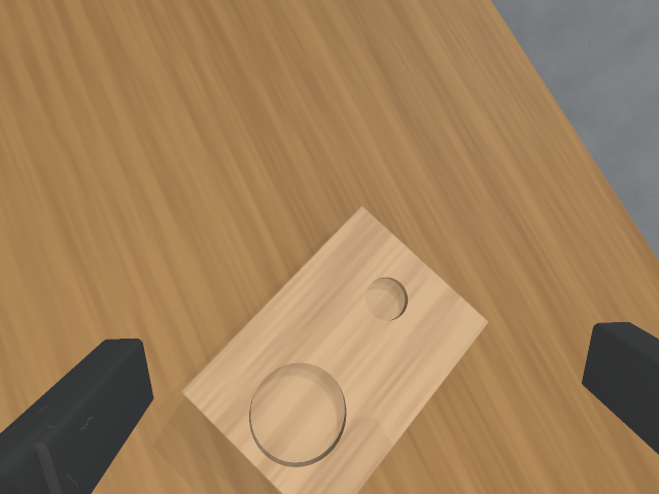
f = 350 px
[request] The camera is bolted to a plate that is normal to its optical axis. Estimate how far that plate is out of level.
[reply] approx. 14°
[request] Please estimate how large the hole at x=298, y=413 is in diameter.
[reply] approx. 4 centimeters
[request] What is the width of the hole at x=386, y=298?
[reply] approx. 2 centimeters
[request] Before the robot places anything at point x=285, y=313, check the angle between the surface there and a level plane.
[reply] approx. 0°
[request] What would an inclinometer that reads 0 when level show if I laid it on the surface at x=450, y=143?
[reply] approx. 0°
